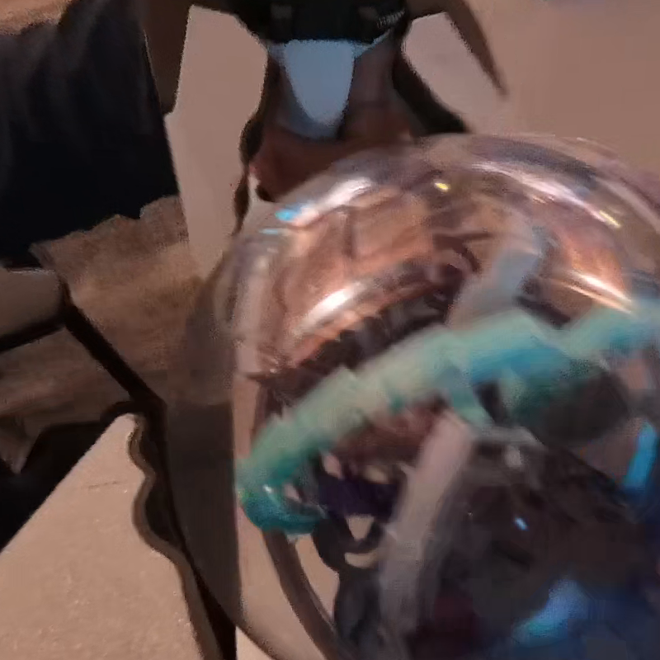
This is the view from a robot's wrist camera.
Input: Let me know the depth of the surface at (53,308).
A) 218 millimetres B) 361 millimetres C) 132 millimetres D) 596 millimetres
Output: D)
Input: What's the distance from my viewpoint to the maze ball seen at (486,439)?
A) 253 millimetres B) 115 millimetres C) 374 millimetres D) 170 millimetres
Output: B)
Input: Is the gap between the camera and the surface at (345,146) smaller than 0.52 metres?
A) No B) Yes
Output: B)
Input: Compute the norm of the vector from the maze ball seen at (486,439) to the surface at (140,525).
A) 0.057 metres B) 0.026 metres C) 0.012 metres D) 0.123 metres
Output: A)
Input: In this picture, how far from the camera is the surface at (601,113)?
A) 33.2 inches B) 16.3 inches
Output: B)
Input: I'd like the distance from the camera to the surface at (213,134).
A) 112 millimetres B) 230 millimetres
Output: B)
